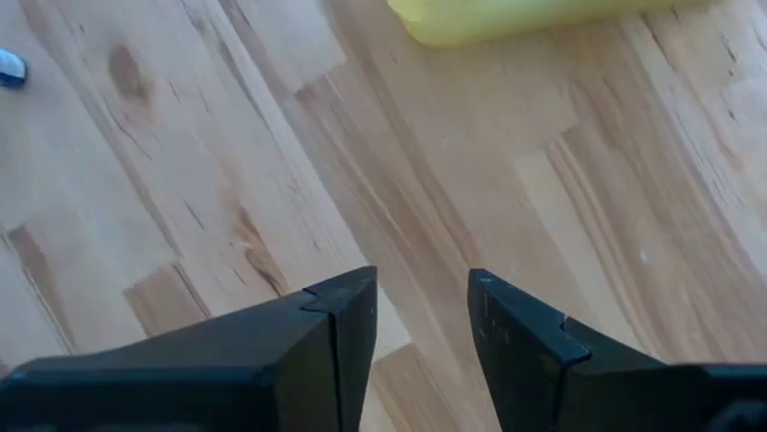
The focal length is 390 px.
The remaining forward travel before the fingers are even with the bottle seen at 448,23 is 12 cm.
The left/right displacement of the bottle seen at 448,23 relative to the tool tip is 2 cm right.
